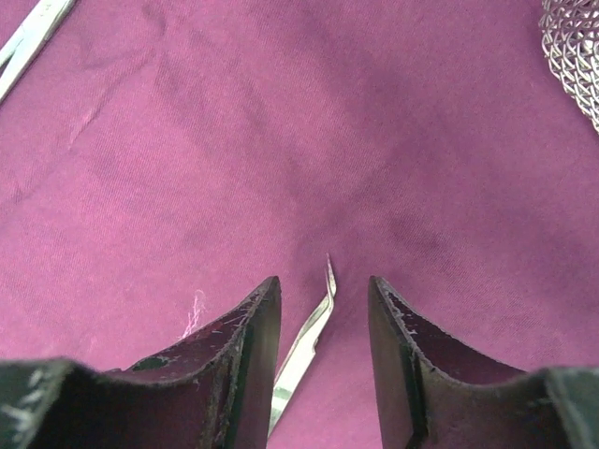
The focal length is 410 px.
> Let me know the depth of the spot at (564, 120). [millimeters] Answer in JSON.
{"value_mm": 139}
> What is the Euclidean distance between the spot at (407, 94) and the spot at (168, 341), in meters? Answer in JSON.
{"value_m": 0.144}
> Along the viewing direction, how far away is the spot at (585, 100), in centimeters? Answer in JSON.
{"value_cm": 12.2}
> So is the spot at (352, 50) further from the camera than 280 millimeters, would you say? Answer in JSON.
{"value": false}
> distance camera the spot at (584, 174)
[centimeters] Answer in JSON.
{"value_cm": 14.3}
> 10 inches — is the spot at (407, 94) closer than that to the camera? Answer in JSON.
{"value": true}
